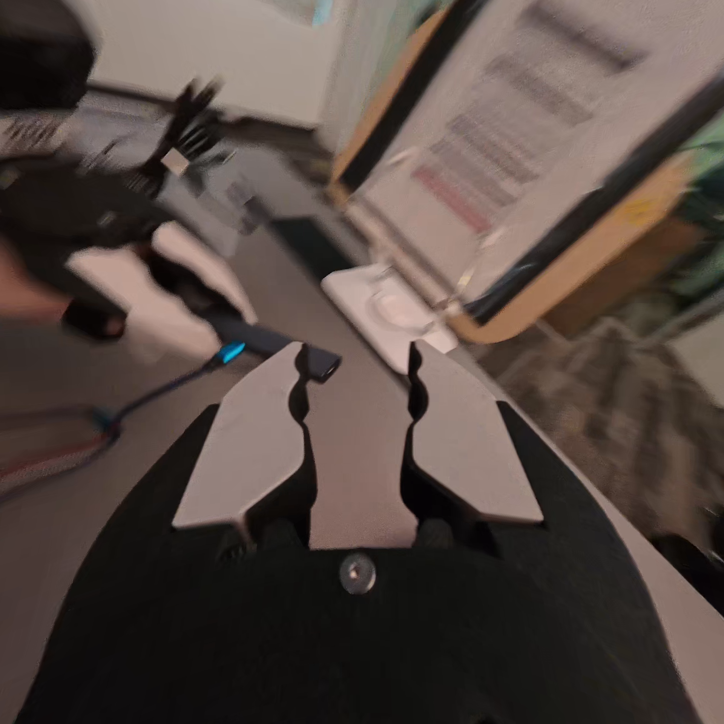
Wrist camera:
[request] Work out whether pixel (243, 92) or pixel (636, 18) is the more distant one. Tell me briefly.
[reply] Pixel (243, 92), by depth.
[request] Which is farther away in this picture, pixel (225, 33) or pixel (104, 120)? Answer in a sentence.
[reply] The more distant is pixel (225, 33).
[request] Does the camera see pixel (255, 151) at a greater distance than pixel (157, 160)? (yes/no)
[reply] yes
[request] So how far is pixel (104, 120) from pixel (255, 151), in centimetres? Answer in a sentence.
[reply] It comes to 33.8cm.
